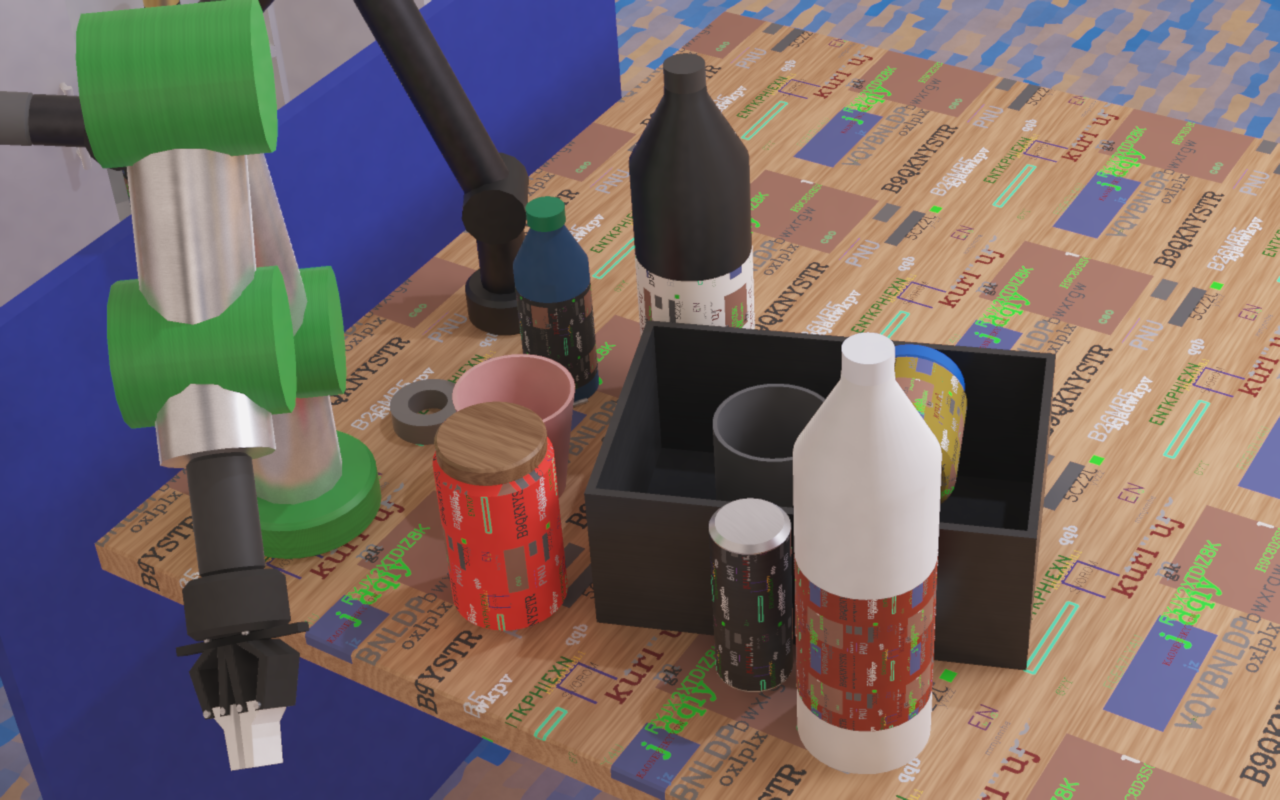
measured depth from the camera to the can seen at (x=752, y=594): 1.36 metres
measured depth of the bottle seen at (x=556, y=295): 1.62 metres
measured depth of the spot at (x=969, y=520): 1.54 metres
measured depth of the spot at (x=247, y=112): 1.20 metres
